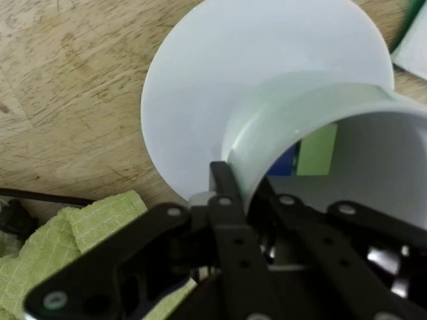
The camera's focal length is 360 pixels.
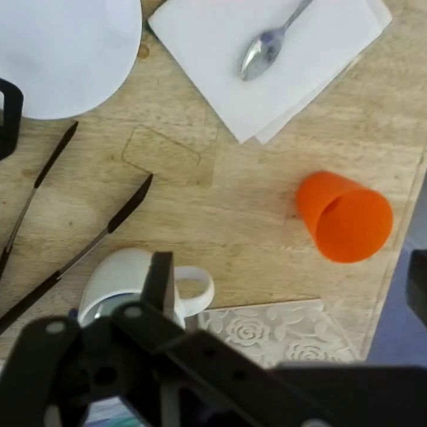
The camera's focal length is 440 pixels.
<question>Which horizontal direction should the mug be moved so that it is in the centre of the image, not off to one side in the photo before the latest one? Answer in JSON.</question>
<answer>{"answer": "left"}</answer>
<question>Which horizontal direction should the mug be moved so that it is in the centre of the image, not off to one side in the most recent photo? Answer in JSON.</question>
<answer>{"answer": "right"}</answer>
